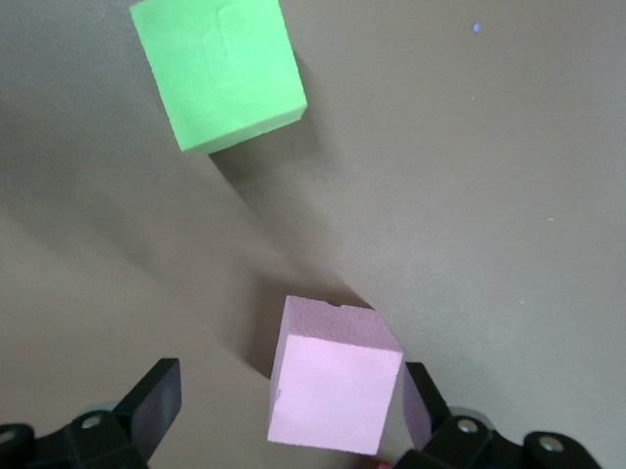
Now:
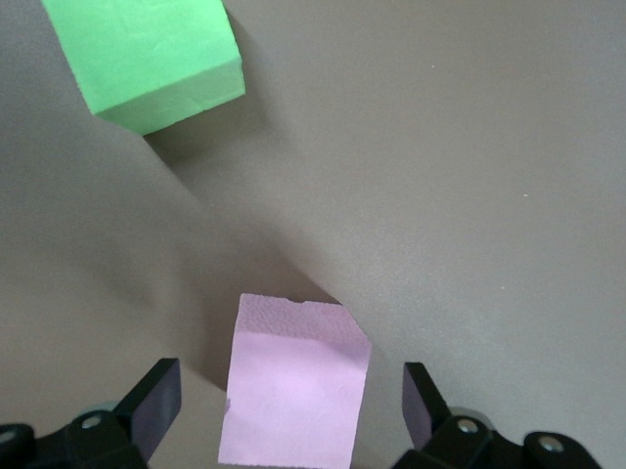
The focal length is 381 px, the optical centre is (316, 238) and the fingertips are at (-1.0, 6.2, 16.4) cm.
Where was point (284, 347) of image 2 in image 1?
[327, 349]
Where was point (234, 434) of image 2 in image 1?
[281, 418]
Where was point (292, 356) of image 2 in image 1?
[334, 357]
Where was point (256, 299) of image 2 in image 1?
[300, 302]
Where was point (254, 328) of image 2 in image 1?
[304, 332]
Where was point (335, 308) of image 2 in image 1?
[368, 313]
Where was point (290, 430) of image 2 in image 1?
[329, 418]
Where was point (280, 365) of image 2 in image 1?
[323, 365]
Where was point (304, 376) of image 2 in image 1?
[343, 375]
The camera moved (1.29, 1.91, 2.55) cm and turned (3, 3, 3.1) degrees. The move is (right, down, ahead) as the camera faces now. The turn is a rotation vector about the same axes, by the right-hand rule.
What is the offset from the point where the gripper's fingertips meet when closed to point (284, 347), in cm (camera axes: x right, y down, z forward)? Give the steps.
In image 1: (327, 349)
Lens distortion: small
With the camera's turn undone = (327, 349) rotated by (-3, -3, -3.1) degrees = (314, 371)
Parallax in x = 314 − 284 = 30 px
Pixels from centre = 314 − 316 = -2 px
Depth = (focal length × move right − pixels from centre × move ahead) ÷ parallax = (381 × 1.29 − (-2) × 2.55) ÷ 30 = (491.49 − (-5.1)) ÷ 30 = 496.59 ÷ 30 = 16.6 cm
Right of the camera = (x − centre x) × depth ÷ focal length = (284 − 316) × 16.6 ÷ 381 = -1.4 cm
Down from the camera = (y − centre y) × depth ÷ focal length = (347 − 238) × 16.6 ÷ 381 = 4.7 cm
Offset = (right, down, depth) − fingertips = (-1.4, 4.7, 16.6) − (-1.0, 6.2, 16.4) = (-0.4, -1.5, 0.2) cm
Would the fingertips close on that exact spot? maybe
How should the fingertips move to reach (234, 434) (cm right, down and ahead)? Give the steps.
In image 1: (281, 418)
Lens distortion: small
With the camera's turn undone = (281, 418) rotated by (-3, -3, -3.1) degrees = (270, 446)
Parallax in x = 270 − 234 = 36 px
Pixels from centre = 270 − 316 = -46 px
Depth = (focal length × move right − pixels from centre × move ahead) ÷ parallax = (381 × 1.29 − (-46) × 2.55) ÷ 36 = (491.49 − (-117.3)) ÷ 36 = 608.79 ÷ 36 = 16.9 cm
Right of the camera = (x − centre x) × depth ÷ focal length = (234 − 316) × 16.9 ÷ 381 = -3.6 cm
Down from the camera = (y − centre y) × depth ÷ focal length = (434 − 238) × 16.9 ÷ 381 = 8.7 cm
Offset = (right, down, depth) − fingertips = (-3.6, 8.7, 16.9) − (-1.0, 6.2, 16.4) = (-2.6, 2.5, 0.5) cm
Would the fingertips close on that exact spot? no
